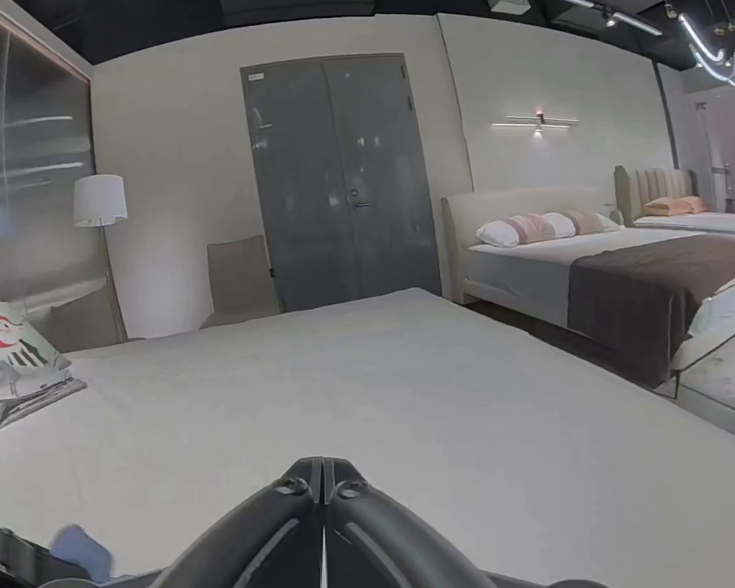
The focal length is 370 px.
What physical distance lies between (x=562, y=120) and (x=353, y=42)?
2264 mm

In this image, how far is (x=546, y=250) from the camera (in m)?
2.150

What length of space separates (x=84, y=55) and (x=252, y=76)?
1.722m

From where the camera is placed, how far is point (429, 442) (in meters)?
0.480

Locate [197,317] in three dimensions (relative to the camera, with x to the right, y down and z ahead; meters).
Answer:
(-1.398, 0.194, 2.795)

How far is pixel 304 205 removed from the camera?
2906 mm

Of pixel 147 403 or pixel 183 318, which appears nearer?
pixel 147 403

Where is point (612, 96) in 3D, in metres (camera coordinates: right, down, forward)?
(3.004, -2.360, 3.399)

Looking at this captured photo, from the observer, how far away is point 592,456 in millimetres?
374

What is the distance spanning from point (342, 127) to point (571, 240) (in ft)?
6.683

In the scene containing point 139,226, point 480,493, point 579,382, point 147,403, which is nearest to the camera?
point 480,493

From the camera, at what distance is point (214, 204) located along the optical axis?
8.924ft

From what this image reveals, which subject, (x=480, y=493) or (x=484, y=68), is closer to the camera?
(x=480, y=493)

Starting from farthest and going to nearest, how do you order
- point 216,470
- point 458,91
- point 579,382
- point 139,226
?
point 458,91, point 139,226, point 579,382, point 216,470

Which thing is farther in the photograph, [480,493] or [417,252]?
[417,252]

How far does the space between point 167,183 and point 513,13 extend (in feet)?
12.807

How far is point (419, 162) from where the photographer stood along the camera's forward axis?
3.057m

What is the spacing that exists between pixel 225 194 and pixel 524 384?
2.737 meters

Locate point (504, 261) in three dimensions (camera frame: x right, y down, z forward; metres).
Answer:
(0.943, -0.222, 2.408)

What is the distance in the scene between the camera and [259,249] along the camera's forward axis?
2.156 m

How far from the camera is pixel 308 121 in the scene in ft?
9.196

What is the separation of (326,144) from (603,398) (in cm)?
284.5

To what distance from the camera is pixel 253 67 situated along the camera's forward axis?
8.595ft
